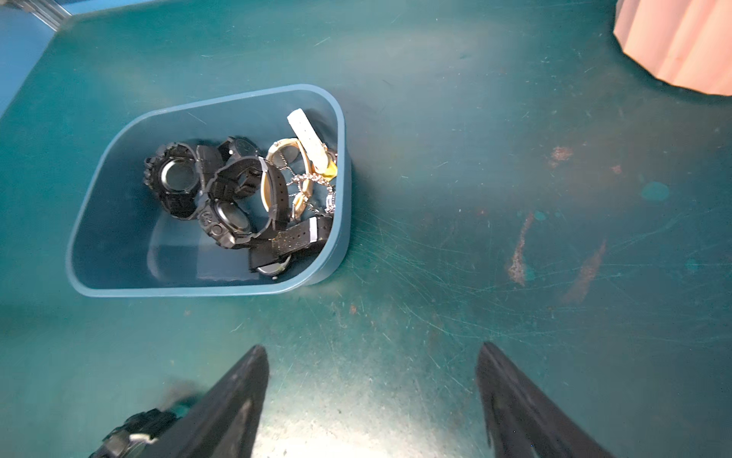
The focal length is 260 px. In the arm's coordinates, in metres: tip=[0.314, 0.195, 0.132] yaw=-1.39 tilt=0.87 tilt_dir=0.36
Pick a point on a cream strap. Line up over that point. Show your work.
Cream strap: at (288, 142)
Where the gripper would land: (395, 350)
Gap right in the image ≈ -0.096 m
Gap up in the image ≈ 0.175 m
Image right, in the arm's axes = (cos(yaw), sin(yaw)) = (cos(-1.39), sin(-1.39)) = (0.180, -0.984)
Image up, in the arm's axes = (-sin(yaw), cos(yaw)) = (0.984, 0.180)
Move = gap right × image right + gap up × image up = -0.096 × (0.180, -0.984) + 0.175 × (0.984, 0.180) = (0.155, 0.126) m
New position = tip + move = (0.314, 0.195) + (0.155, 0.126) = (0.469, 0.321) m
Distance to move = √(0.155² + 0.126²) = 0.200 m
Lined up before the move (within 0.02 m)? 0.200 ≥ 0.02, so no
